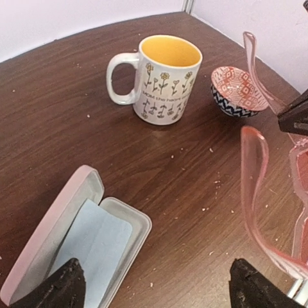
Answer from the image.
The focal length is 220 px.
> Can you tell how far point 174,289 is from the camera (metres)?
0.222
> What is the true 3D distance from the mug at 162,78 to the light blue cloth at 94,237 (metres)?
0.211
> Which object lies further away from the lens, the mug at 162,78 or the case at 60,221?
mug
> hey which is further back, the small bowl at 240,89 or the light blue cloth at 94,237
small bowl
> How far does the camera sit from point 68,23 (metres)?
0.481
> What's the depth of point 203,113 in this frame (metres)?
0.380
